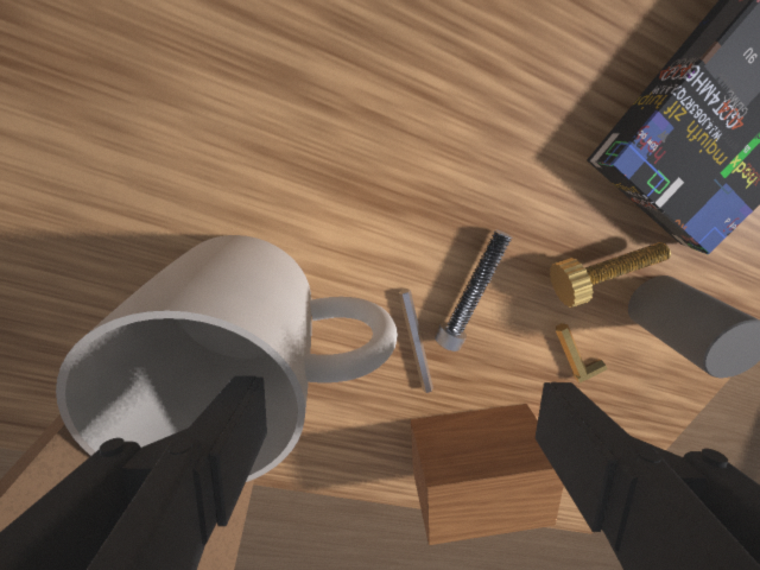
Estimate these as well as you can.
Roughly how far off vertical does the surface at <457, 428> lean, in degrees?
0 degrees.

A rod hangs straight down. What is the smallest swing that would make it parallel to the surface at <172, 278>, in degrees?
1 degree.

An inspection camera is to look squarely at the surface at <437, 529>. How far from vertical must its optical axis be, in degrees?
0 degrees.

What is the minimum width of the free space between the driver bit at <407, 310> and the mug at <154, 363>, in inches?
1.0 inches.

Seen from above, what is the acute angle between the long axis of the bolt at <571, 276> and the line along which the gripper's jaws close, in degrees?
20 degrees.

